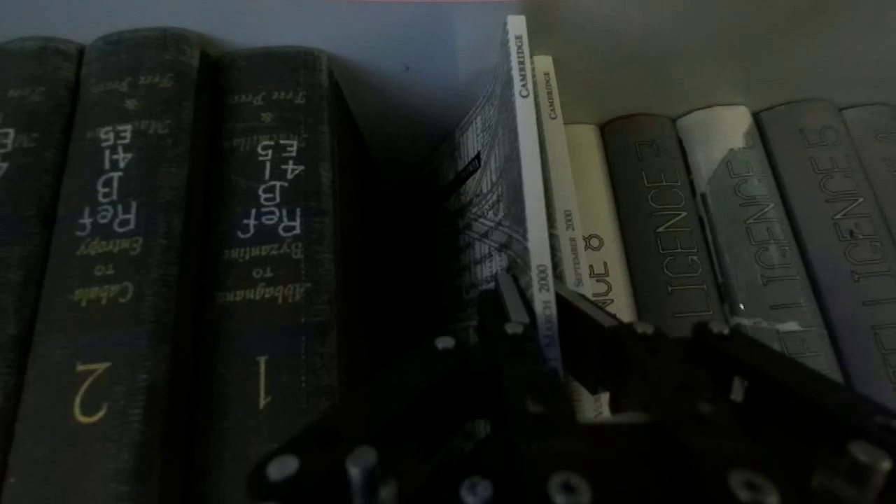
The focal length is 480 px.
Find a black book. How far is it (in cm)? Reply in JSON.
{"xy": [101, 424], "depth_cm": 13.2}
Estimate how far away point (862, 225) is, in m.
0.221
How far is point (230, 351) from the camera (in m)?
0.150
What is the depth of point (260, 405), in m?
0.145
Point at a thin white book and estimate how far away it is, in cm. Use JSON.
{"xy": [607, 277], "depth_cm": 22.4}
